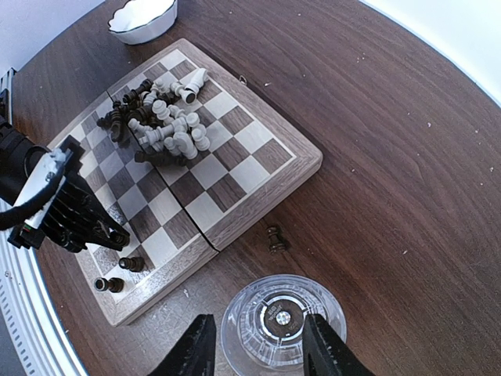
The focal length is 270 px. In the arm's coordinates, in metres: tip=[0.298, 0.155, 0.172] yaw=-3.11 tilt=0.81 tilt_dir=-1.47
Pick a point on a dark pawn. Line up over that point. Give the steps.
Dark pawn: pixel (135, 264)
Going straight down, the gripper lands at: (272, 305)
Gap right in the image ≈ -0.130 m
Gap up in the image ≈ 0.036 m
Image right, in the arm's axes = (cos(yaw), sin(yaw)) = (cos(-3.11), sin(-3.11)) = (-1.000, -0.032)
Image up, in the arm's axes = (-sin(yaw), cos(yaw)) = (0.032, -1.000)
Move = gap right * image right + gap up * image up = -0.130 * (-1.000, -0.032) + 0.036 * (0.032, -1.000) = (0.131, -0.032) m
Target = tip + move = (0.298, 0.155) + (0.131, -0.032) = (0.429, 0.123) m
Distance to move = sqrt(0.131^2 + (-0.032)^2) = 0.135 m
Already lined up (within 0.02 m)? 0.135 >= 0.02, so no
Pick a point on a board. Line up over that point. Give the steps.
Board: pixel (182, 213)
Going straight down, the gripper lands at: (272, 305)
Gap right in the image ≈ -0.086 m
Gap up in the image ≈ 0.090 m
Image right, in the arm's axes = (cos(yaw), sin(yaw)) = (cos(-3.11), sin(-3.11)) = (-1.000, -0.032)
Image up, in the arm's axes = (-sin(yaw), cos(yaw)) = (0.032, -1.000)
Move = gap right * image right + gap up * image up = -0.086 * (-1.000, -0.032) + 0.090 * (0.032, -1.000) = (0.089, -0.087) m
Target = tip + move = (0.298, 0.155) + (0.089, -0.087) = (0.387, 0.068) m
Distance to move = sqrt(0.089^2 + (-0.087)^2) = 0.124 m
Already lined up (within 0.02 m)? 0.124 >= 0.02, so no
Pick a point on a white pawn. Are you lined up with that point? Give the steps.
White pawn: pixel (202, 142)
Going straight down, the gripper lands at: (272, 305)
Gap right in the image ≈ -0.066 m
Gap up in the image ≈ 0.161 m
Image right, in the arm's axes = (cos(yaw), sin(yaw)) = (cos(-3.11), sin(-3.11)) = (-1.000, -0.032)
Image up, in the arm's axes = (-sin(yaw), cos(yaw)) = (0.032, -1.000)
Move = gap right * image right + gap up * image up = -0.066 * (-1.000, -0.032) + 0.161 * (0.032, -1.000) = (0.071, -0.159) m
Target = tip + move = (0.298, 0.155) + (0.071, -0.159) = (0.369, -0.004) m
Distance to move = sqrt(0.071^2 + (-0.159)^2) = 0.174 m
Lined up (within 0.02 m)? 0.174 >= 0.02, so no
